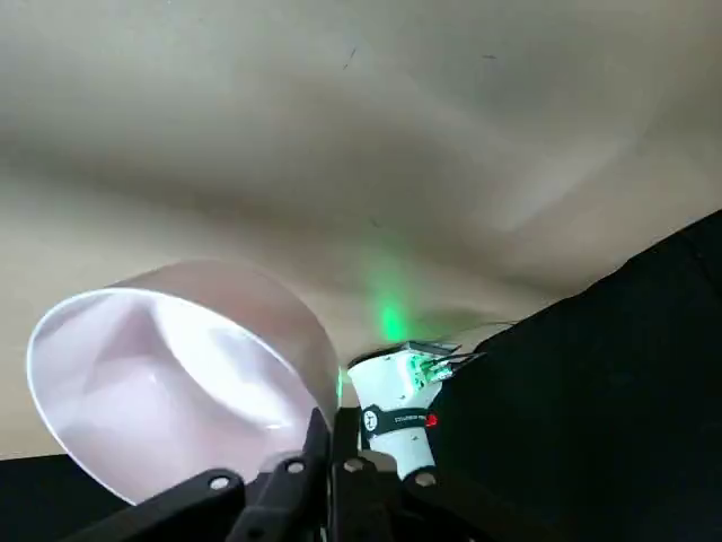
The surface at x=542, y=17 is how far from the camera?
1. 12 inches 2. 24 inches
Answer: 1
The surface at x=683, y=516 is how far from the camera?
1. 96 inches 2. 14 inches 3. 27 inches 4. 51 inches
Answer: 3
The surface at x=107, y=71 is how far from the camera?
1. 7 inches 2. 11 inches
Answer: 2
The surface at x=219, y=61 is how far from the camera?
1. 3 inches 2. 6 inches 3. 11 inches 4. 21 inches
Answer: 3
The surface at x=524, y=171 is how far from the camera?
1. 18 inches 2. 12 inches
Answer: 1
